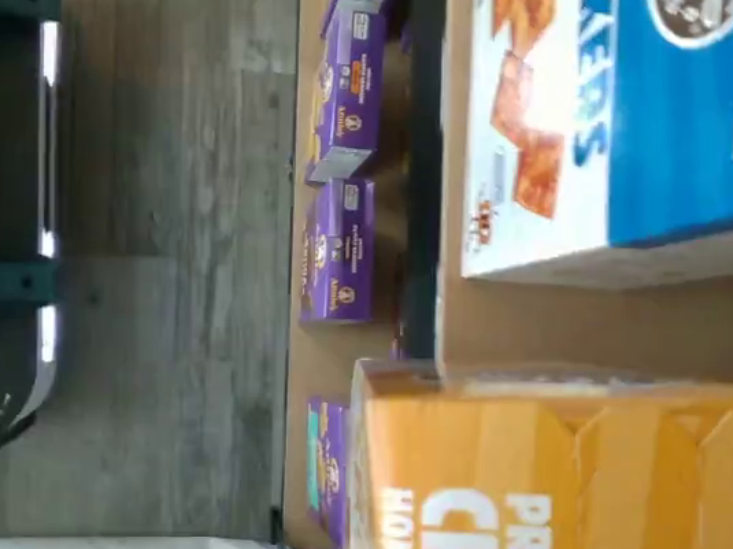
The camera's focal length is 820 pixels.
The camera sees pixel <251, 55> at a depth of 1083 millimetres.
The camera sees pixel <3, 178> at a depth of 701 millimetres.
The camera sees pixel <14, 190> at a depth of 702 millimetres.
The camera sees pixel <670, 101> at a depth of 200 millimetres.
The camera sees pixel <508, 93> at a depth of 307 millimetres.
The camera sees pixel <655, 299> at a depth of 369 millimetres.
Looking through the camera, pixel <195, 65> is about 1068 millimetres away.
